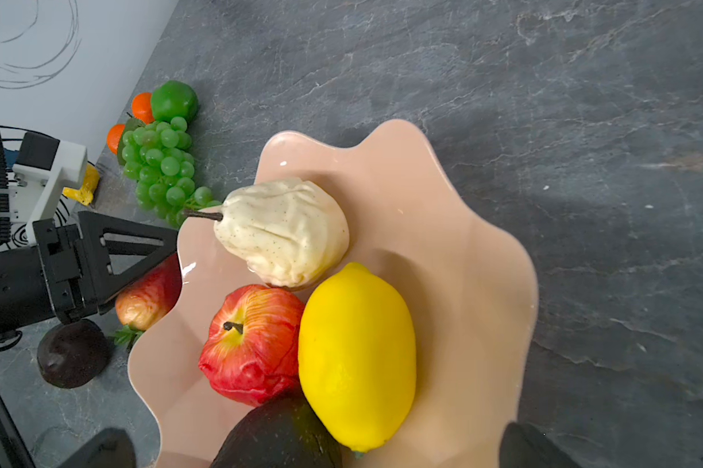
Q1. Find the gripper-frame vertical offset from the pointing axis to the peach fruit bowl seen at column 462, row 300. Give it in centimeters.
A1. 3.3 centimeters down

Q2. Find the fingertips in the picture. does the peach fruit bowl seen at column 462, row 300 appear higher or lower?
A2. higher

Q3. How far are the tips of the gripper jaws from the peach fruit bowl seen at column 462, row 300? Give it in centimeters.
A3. 12.8 centimeters

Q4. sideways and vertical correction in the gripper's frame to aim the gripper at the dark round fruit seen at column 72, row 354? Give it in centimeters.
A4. 22.7 centimeters left and 18.2 centimeters down

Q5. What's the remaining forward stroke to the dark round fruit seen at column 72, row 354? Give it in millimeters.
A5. 217 millimeters

